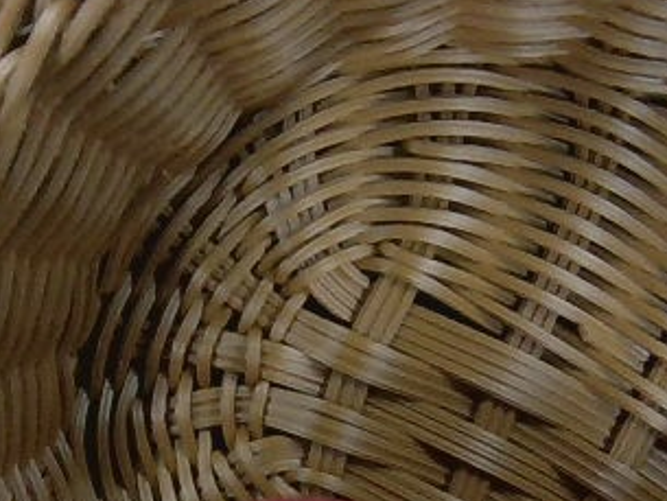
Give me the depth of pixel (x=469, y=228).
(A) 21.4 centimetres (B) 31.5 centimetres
A
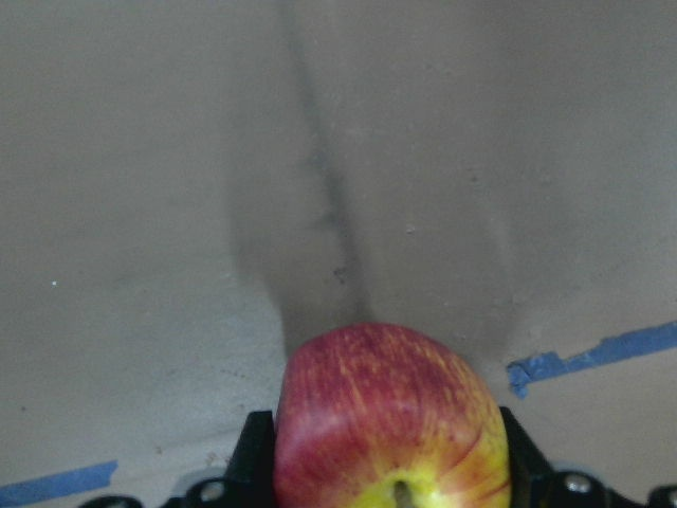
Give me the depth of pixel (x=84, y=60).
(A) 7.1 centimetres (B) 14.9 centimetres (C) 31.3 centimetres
B
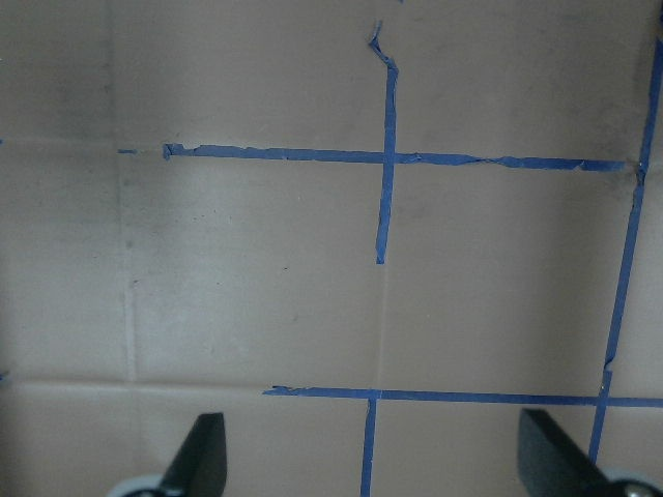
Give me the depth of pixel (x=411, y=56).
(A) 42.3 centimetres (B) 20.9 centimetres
A
